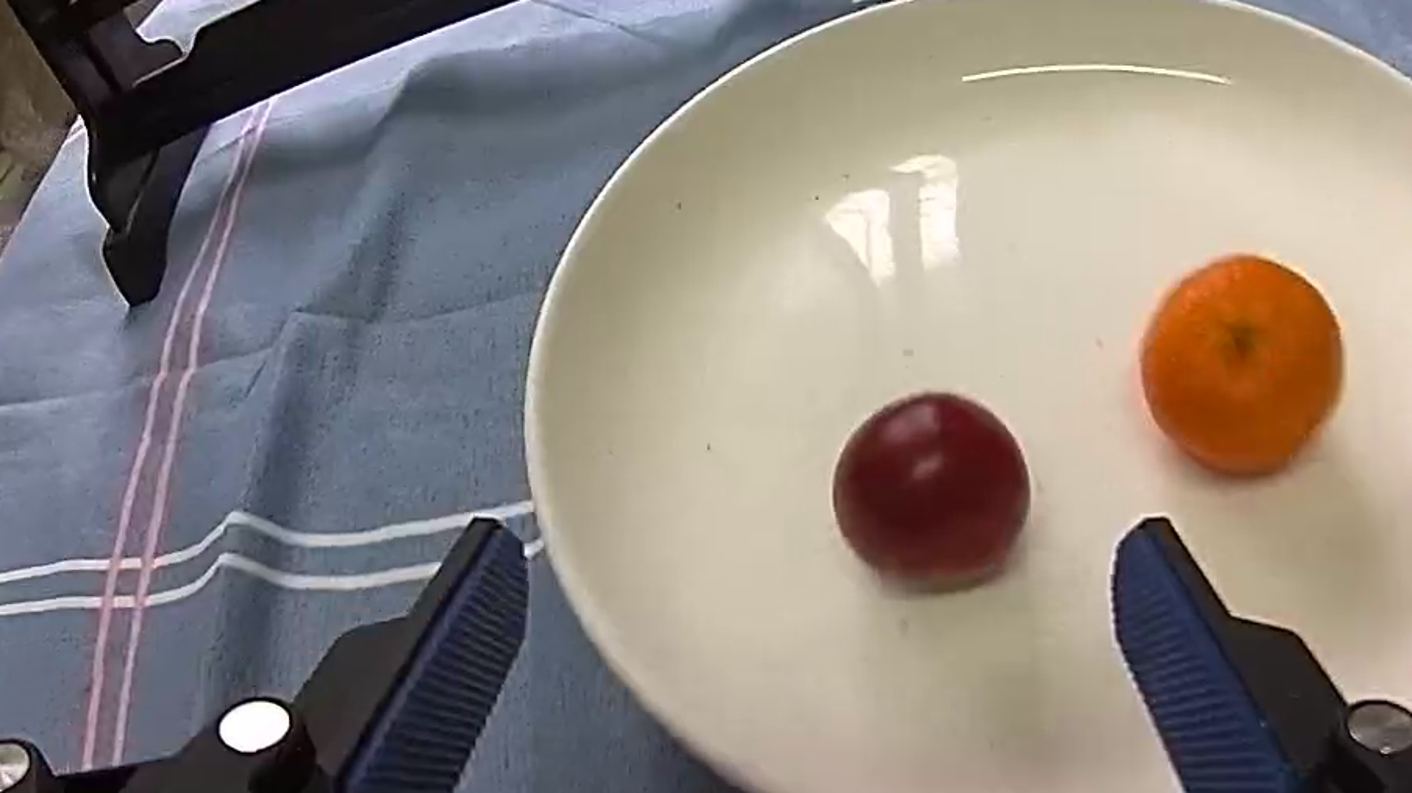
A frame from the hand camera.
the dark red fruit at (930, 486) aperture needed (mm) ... 38
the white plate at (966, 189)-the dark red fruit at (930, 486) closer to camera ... dark red fruit
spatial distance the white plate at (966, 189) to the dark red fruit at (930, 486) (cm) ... 11.9
